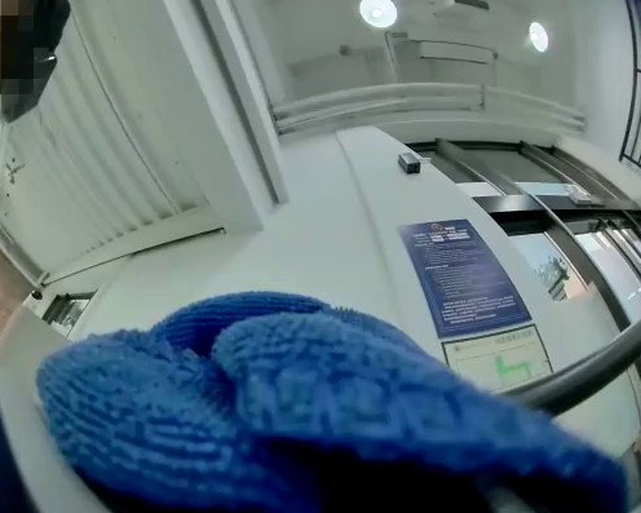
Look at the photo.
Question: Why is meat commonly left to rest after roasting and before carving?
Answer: Resting allows the meat to retain more of its juices when it is carved.

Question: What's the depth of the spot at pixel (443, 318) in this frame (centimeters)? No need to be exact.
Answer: 45 cm

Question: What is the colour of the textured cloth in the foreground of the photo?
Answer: The cloth in the foreground is blue.

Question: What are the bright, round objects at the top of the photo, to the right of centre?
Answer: They are lights that are switched on.

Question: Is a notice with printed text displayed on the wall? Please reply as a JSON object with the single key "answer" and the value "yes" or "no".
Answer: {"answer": "yes"}

